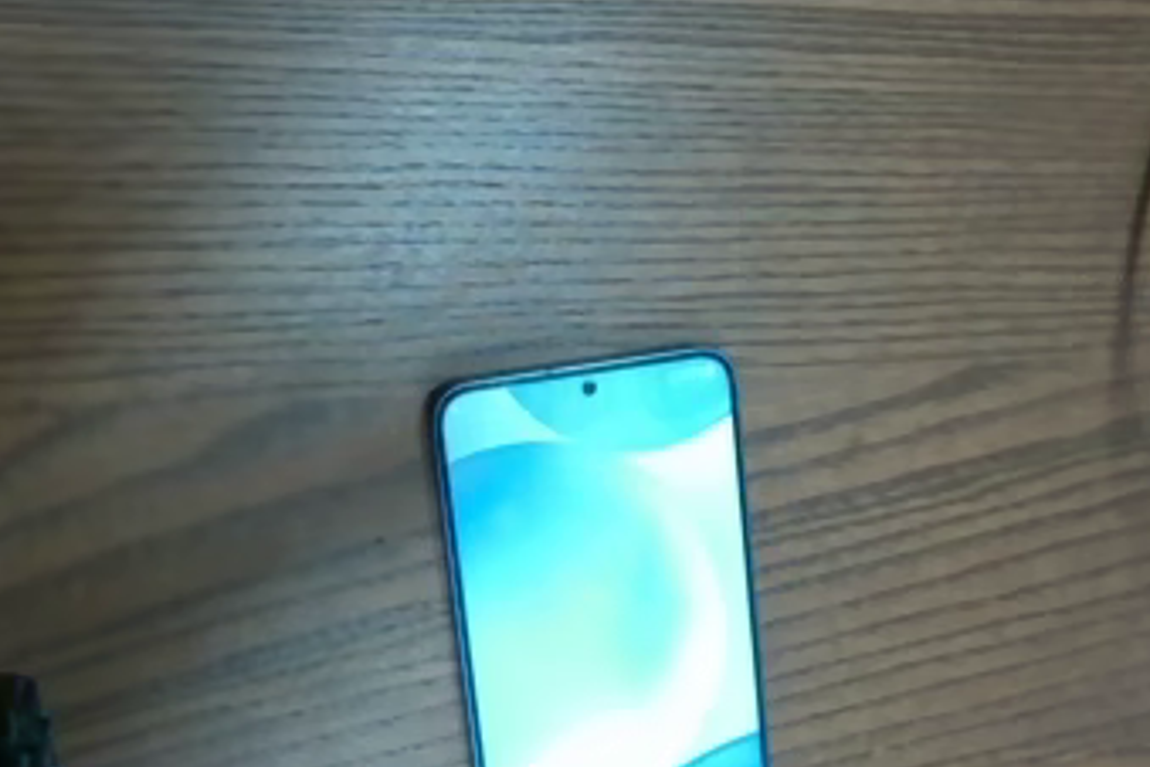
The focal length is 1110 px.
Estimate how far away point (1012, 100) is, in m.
0.299
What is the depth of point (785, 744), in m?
0.296
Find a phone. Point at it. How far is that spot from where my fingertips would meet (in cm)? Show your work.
Where the fingertips would meet: pixel (575, 735), depth ~ 9.5 cm
Phone: pixel (588, 449), depth ~ 26.3 cm
Ahead = object depth - fingertip depth = 26.3 - 9.5 = 16.8 cm
Right of the fingertips ~ 0.1 cm
Down from the fingertips ~ -0.9 cm
Distance = sqrt(ahead**2 + right**2 + down**2) = sqrt(16.8**2 + 0.1**2 + (-0.9)**2) = 16.8 cm
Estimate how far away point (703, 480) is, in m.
0.272
